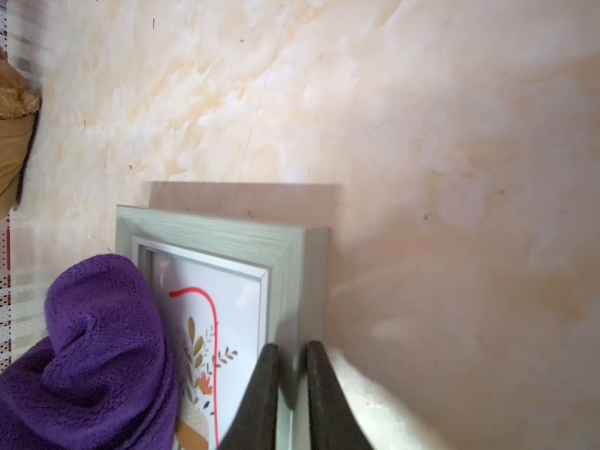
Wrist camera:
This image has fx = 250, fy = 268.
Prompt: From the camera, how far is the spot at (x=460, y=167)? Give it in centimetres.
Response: Its depth is about 8.3cm.

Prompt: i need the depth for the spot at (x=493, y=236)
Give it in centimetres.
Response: Close to 7.9cm.

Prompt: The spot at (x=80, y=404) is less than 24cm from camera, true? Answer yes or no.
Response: yes

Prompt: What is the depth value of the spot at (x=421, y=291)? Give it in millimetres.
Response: 88mm or so.

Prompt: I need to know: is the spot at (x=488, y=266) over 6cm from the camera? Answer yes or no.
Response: yes

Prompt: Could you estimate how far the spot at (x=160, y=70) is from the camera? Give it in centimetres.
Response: Estimated at 16.7cm.

